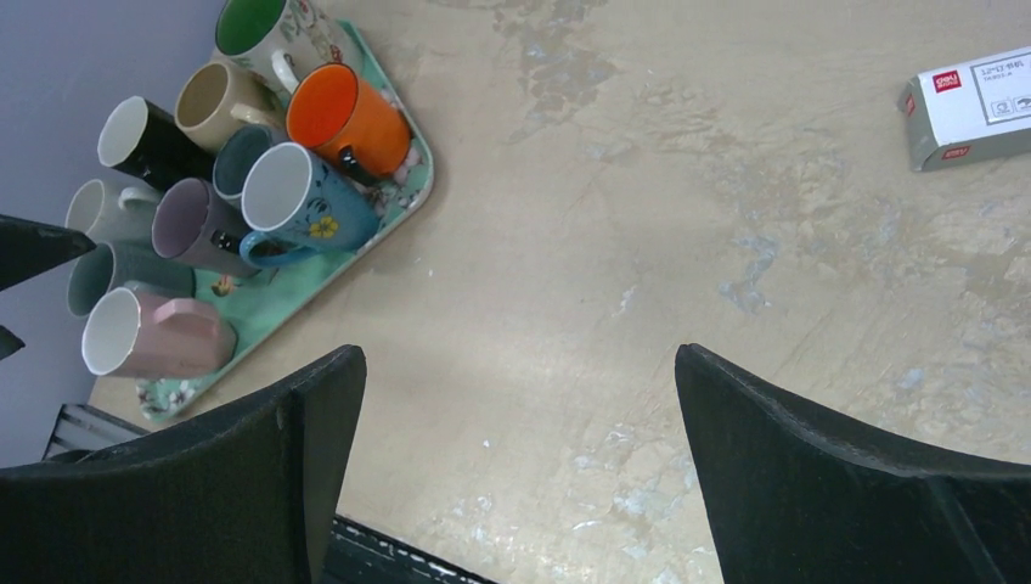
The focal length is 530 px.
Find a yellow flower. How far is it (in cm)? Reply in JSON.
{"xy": [320, 230], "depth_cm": 45.8}
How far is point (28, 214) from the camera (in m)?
0.617
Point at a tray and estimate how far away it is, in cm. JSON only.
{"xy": [266, 297], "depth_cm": 57.2}
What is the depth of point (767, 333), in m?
0.362
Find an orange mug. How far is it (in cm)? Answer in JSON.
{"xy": [345, 122], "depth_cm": 45.9}
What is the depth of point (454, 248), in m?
0.489
